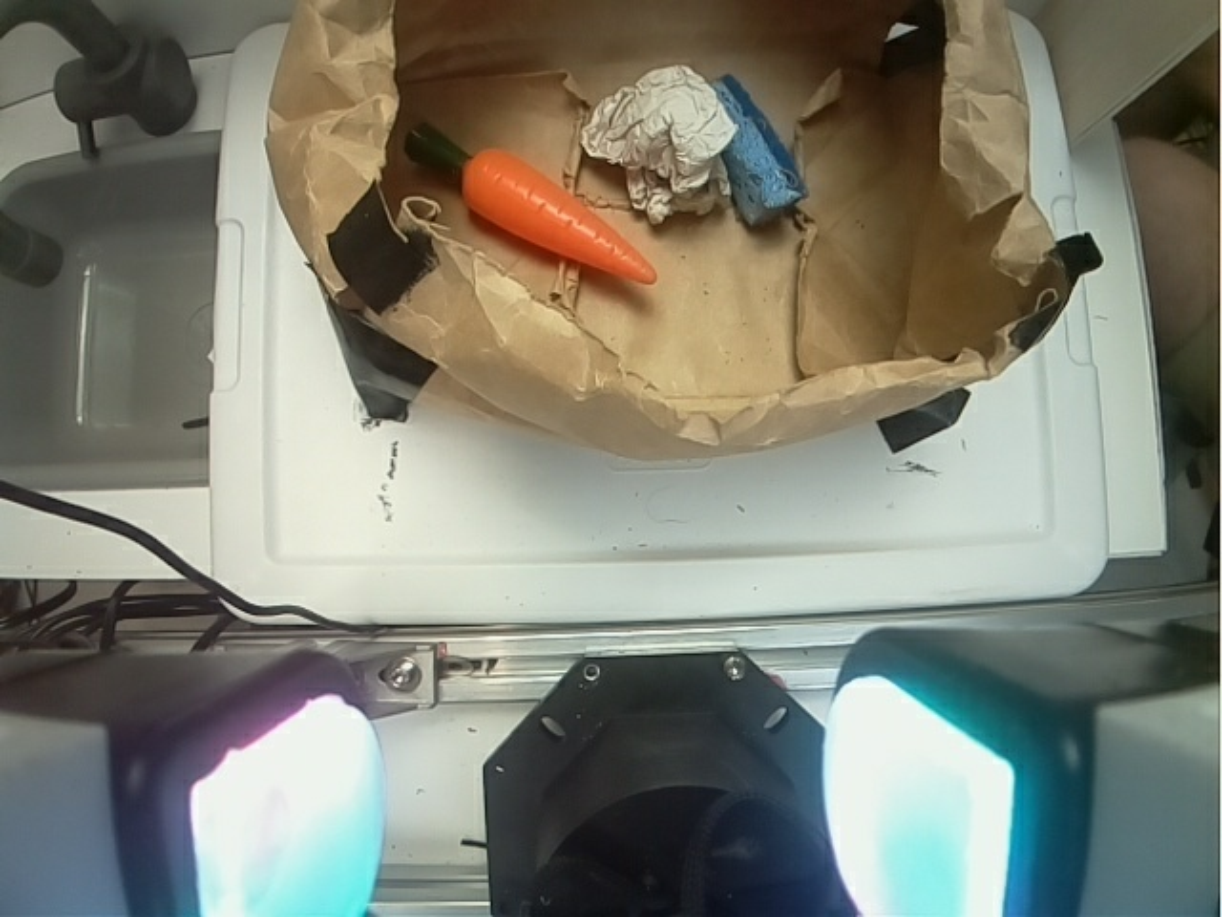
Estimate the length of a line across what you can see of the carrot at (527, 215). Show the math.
Physical size ≈ 2.9 cm
Edges: (515, 238), (548, 178)
Apparent size = √((548 - 515)² + (238 - 178)²) = 68 px
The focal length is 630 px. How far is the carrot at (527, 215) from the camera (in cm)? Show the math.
Distance = focal length × physical size / apparent size = 630 × 2.9 / 68 = 26.9 cm
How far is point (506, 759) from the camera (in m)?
0.260
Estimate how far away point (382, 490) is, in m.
0.282
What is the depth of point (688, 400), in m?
0.280
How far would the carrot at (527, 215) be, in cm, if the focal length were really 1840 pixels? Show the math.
Distance = focal length × physical size / apparent size = 1840 × 2.9 / 68 = 78.5 cm
